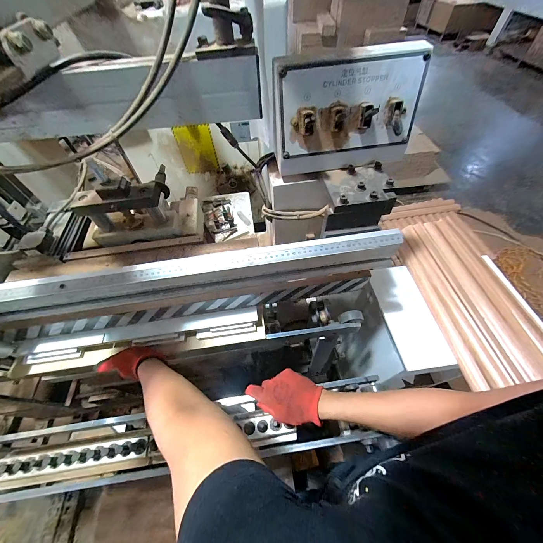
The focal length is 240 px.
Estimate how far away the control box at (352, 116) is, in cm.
38.8
